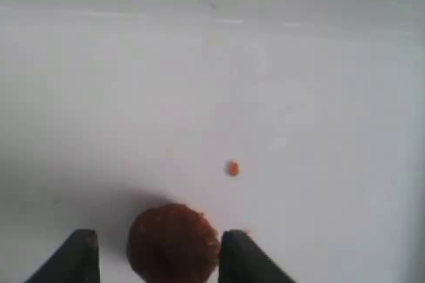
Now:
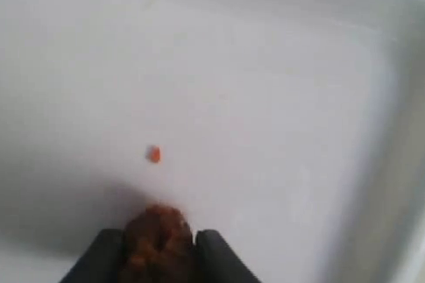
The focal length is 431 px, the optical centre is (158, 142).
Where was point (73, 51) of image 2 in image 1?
[142, 91]
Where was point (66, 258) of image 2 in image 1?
hidden
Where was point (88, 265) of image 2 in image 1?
on the gripper
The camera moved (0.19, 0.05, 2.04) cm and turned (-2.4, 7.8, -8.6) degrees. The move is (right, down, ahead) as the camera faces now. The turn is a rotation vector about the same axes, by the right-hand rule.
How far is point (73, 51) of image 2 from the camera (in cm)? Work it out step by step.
Same point in image 1: (142, 91)
Lens distortion: small
With the camera's turn undone = (142, 91) rotated by (2.4, -7.8, 8.6) degrees = (92, 66)
Disparity in x = 92 − 73 = 19 px
Pixels from centre = 92 − 158 = -66 px
Depth = (focal length × move right − pixels from centre × move ahead) ÷ disparity = (431 × 0.19 − (-66) × 2.04) ÷ 19 = (81.89 − (-134.64)) ÷ 19 = 216.53 ÷ 19 = 11.4 cm
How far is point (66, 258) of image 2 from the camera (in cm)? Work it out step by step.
Same point in image 1: hidden, so can't triangulate
Depth ≈ 13.7 cm
